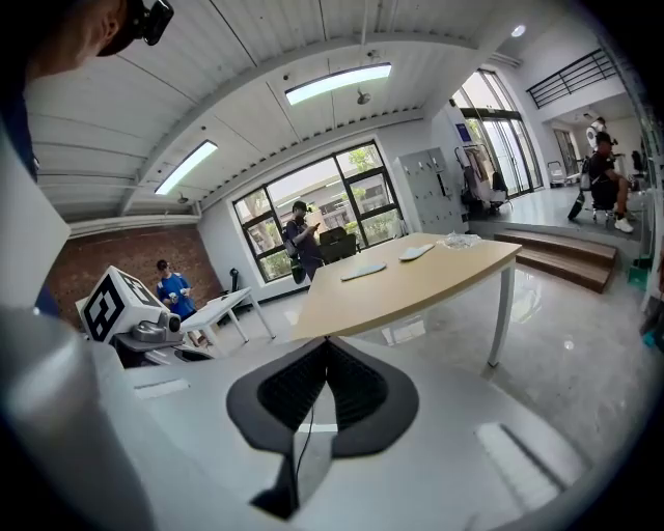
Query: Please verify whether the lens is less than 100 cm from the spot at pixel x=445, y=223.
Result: No.
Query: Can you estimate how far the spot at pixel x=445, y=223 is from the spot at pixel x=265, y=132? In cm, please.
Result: ~335.2 cm.
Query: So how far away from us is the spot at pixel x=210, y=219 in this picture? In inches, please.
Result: ~124.6 in.
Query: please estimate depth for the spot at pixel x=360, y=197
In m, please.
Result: ~3.135 m.
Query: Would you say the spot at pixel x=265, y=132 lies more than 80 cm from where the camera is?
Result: Yes.
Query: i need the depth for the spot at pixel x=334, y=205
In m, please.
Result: ~3.212 m.
